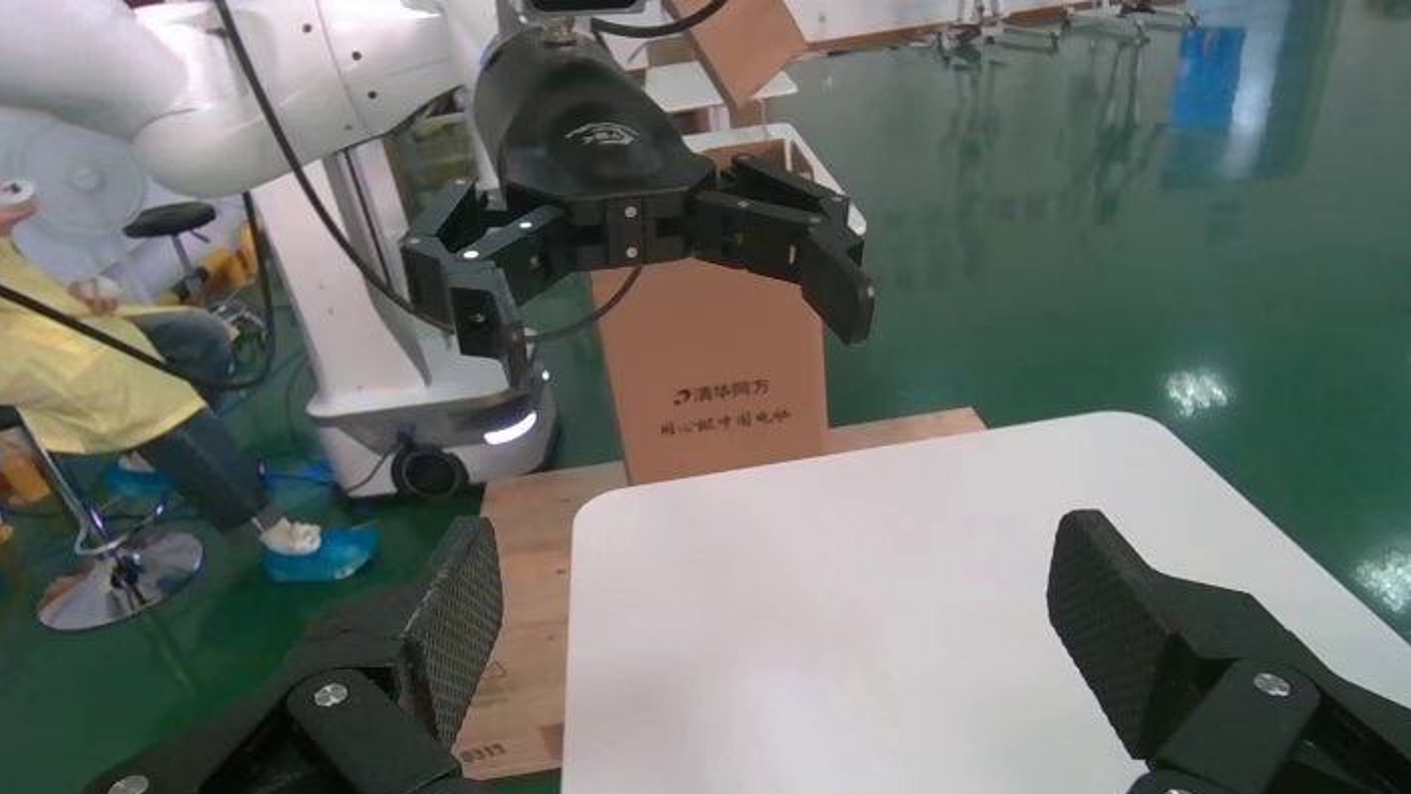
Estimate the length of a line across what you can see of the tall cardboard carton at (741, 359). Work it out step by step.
Real size ~ 32.1 cm
Edges: (609, 381), (823, 347)
Size in the image = sqrt((823 - 609)**2 + (381 - 347)**2) = 217 px
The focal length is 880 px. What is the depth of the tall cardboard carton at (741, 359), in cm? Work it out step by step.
Depth = focal length * real size / size in the image = 880 * 32.1 / 217 = 130.2 cm
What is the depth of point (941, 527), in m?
0.65
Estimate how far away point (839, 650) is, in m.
0.57
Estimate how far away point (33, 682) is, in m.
1.64
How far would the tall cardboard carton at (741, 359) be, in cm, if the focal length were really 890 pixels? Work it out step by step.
Depth = focal length * real size / size in the image = 890 * 32.1 / 217 = 131.7 cm
